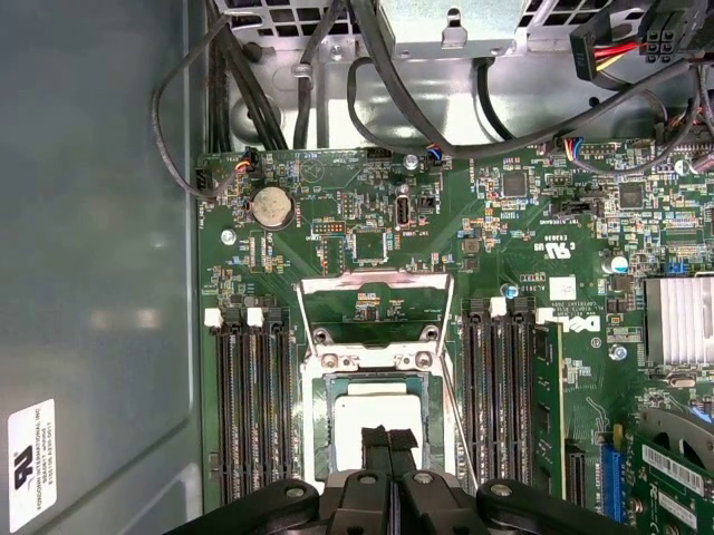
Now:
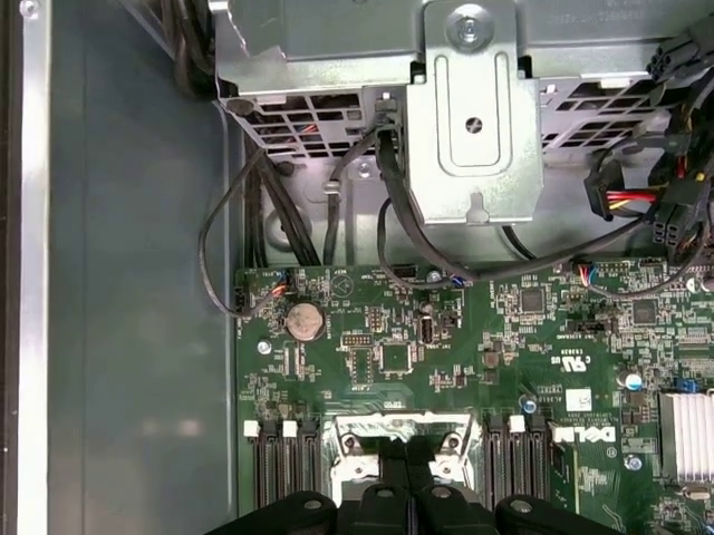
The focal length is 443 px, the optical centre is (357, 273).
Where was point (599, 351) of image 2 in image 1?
[584, 237]
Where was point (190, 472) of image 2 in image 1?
[141, 345]
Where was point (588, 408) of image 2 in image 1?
[572, 297]
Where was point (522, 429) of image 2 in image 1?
[504, 312]
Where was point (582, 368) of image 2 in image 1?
[567, 255]
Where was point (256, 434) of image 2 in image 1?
[218, 324]
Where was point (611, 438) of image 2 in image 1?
[596, 328]
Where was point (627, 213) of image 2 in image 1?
[614, 83]
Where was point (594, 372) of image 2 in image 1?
[578, 259]
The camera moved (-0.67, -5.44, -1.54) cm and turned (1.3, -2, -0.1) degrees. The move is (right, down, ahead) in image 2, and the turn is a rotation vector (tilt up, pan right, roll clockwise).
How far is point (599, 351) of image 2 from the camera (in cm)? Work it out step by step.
Same point in image 1: (584, 237)
Lens distortion: small
With the camera's turn undone = (584, 237) rotated by (-1.3, 2, 0.1) degrees = (604, 247)
Disparity in y = 247 − 351 = -104 px
Pixels from centre = 247 − 273 = -26 px
Depth = (focal length × move down − pixels from centre × move ahead) / disparity = (443 × (-5.44) − (-26) × (-1.54)) / (-104) = (-2409.92 − 40.04) / (-104) = -2449.96 / (-104) = 23.6 cm
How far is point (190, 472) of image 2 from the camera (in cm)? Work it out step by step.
Same point in image 1: (141, 345)
Lens distortion: small
With the camera's turn undone = (141, 345) rotated by (-1.3, 2, 0.1) degrees = (159, 354)
Disparity in y = 354 − 472 = -118 px
Pixels from centre = 354 − 273 = 81 px
Depth = (focal length × move down − pixels from centre × move ahead) / disparity = (443 × (-5.44) − 81 × (-1.54)) / (-118) = (-2409.92 − (-124.74)) / (-118) = -2285.18 / (-118) = 19.4 cm
